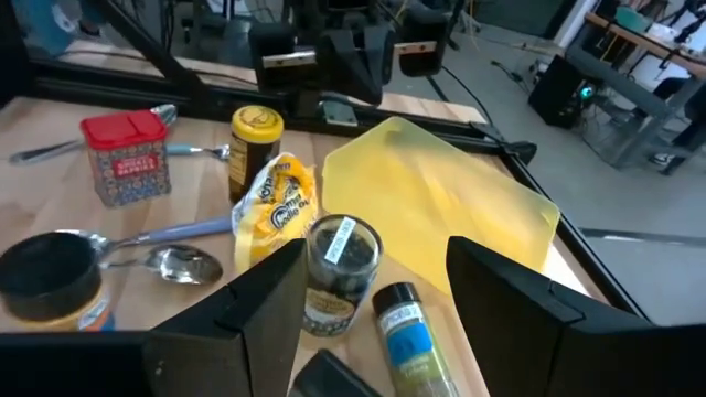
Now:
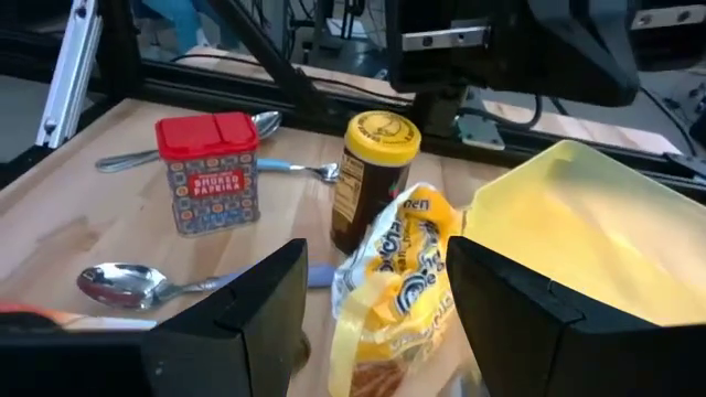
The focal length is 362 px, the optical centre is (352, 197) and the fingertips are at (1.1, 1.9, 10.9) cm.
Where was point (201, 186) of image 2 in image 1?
[123, 169]
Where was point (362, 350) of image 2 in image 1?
[253, 250]
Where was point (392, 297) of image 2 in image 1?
[267, 218]
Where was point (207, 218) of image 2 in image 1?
[130, 193]
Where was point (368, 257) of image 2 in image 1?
[252, 199]
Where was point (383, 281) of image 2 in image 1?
[261, 209]
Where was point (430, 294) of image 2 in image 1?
[296, 222]
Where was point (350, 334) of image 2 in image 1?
[245, 242]
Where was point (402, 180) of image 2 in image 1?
[274, 151]
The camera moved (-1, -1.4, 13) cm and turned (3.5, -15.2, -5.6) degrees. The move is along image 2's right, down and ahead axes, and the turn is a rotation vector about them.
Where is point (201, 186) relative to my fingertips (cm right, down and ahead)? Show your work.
Same point in image 1: (123, 169)
Lens distortion: small
Corrected for the turn = (123, 169) rotated by (-3.5, 15.2, 5.6) degrees = (243, 178)
Disparity in x = 243 - 201 = 42 px
Pixels from centre = 243 - 352 = -109 px
Depth = (focal length × move right - pixels from centre × move ahead) / disparity = (362 × (-1) - (-109) × 13) / 42 = (-362 - (-1417)) / 42 = 1055 / 42 = 25.1 cm
Right of the camera = (x - centre x) × depth / focal length = (201 - 352) × 25.1 / 362 = -10.5 cm
Down from the camera = (y - centre y) × depth / focal length = (186 - 197) × 25.1 / 362 = -0.8 cm
Offset = (right, down, depth) - fingertips = (-10.5, -0.8, 25.1) - (1.1, 1.9, 10.9) = (-11.6, -2.7, 14.2) cm
If I closed now, would that point be between the fingertips? no
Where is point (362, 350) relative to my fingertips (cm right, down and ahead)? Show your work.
Same point in image 1: (253, 250)
Lens distortion: small
Corrected for the turn = (253, 250) rotated by (-3.5, 15.2, 5.6) degrees = (345, 265)
Disparity in y = 265 - 350 = -85 px
Pixels from centre = 265 - 197 = 68 px
Depth = (focal length × move down - pixels from centre × move ahead) / disparity = (362 × (-1.4) - 68 × 13) / (-85) = (-506.8 - 884) / (-85) = -1390.8 / (-85) = 16.4 cm
Right of the camera = (x - centre x) × depth / focal length = (362 - 352) × 16.4 / 362 = 0.5 cm
Down from the camera = (y - centre y) × depth / focal length = (350 - 197) × 16.4 / 362 = 6.9 cm
Offset = (right, down, depth) - fingertips = (0.5, 6.9, 16.4) - (1.1, 1.9, 10.9) = (-0.6, 5.0, 5.5) cm
If I closed now, would that point be between the fingertips? no
